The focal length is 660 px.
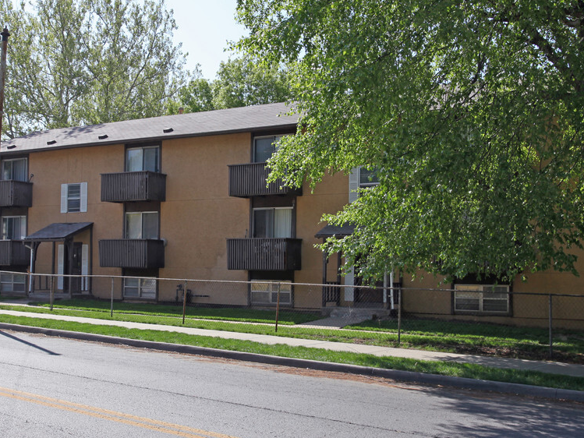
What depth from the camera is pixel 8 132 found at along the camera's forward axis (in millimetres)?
45185

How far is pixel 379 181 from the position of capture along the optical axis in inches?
496

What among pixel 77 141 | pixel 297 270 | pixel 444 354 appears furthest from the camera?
pixel 77 141

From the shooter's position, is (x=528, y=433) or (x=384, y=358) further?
(x=384, y=358)

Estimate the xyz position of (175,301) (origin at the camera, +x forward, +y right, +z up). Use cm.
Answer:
(2702, -477, -337)

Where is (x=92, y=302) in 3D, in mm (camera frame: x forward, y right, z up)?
(26767, -8138, -3385)

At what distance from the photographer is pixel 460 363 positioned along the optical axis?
12.1m

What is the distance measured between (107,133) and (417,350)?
21.3 m

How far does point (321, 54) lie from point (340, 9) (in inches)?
37.4

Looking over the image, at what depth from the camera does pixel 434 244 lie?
1333 centimetres

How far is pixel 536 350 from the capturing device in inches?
567

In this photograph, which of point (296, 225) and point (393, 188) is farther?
point (296, 225)

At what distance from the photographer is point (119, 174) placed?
27.9 m

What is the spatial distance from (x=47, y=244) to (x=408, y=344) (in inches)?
852

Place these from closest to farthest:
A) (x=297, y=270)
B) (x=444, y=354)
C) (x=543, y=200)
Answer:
(x=543, y=200) < (x=444, y=354) < (x=297, y=270)

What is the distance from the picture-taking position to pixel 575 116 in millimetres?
11605

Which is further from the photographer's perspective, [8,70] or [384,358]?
[8,70]

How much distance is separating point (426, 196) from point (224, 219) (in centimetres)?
1561

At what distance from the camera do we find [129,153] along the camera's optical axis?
29.2 meters

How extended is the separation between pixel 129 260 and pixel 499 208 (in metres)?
19.2

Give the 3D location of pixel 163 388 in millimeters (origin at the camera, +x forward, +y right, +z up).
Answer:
(9375, -1833, -2414)

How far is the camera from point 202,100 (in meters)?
48.6

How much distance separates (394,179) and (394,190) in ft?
1.22
